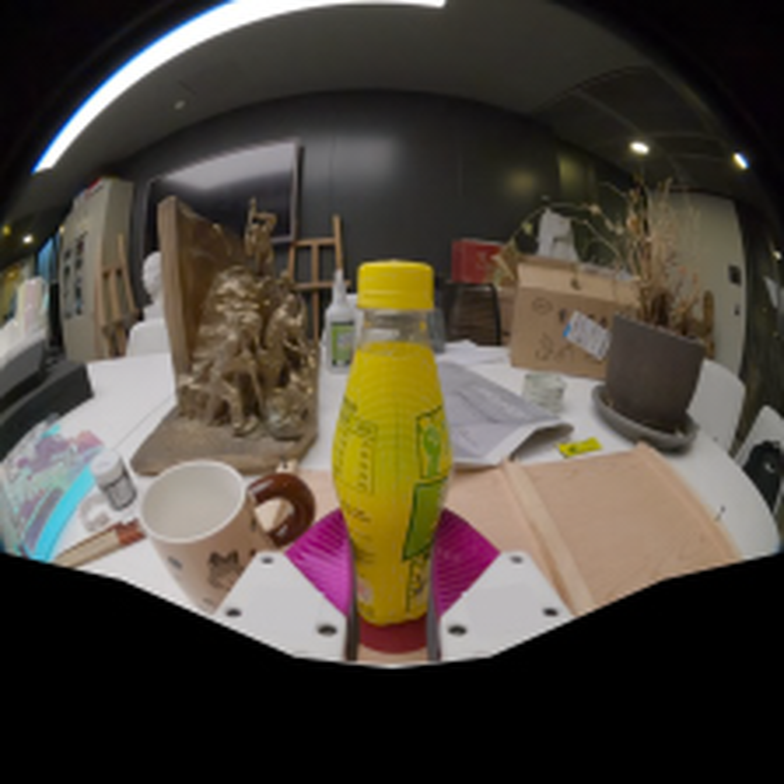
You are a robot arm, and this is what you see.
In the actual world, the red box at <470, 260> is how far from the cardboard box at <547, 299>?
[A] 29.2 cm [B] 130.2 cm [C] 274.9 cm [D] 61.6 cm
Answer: B
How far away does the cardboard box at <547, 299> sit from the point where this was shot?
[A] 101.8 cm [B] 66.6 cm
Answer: B
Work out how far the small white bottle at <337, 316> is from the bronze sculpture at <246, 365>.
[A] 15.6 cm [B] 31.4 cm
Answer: B
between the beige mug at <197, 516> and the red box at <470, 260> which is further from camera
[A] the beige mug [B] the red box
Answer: B
